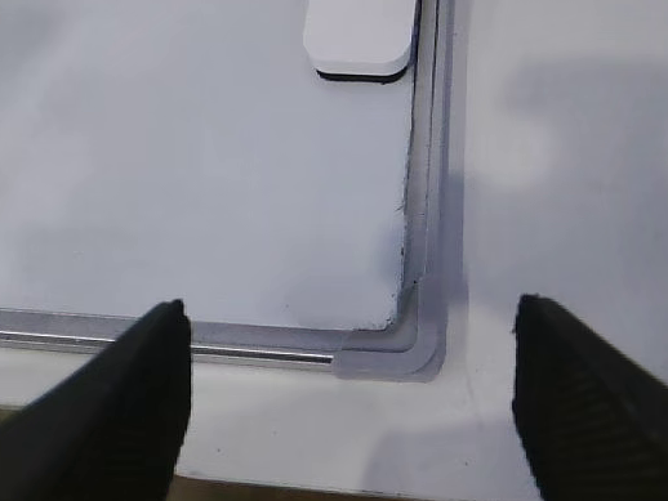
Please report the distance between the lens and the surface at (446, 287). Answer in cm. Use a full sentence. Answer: The surface at (446, 287) is at a depth of 30.8 cm.
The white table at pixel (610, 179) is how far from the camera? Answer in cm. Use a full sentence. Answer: The estimated depth of the white table at pixel (610, 179) from the camera is 32.0 cm.
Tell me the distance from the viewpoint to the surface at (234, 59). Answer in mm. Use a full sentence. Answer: Seen from the camera, the surface at (234, 59) lies at a depth of 379 mm.
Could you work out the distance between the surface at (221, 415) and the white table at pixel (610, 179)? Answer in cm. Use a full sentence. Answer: The direct distance between the surface at (221, 415) and the white table at pixel (610, 179) works out to 22.4 cm.
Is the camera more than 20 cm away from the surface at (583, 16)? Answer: Yes
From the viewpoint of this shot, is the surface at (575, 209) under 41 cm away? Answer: Yes
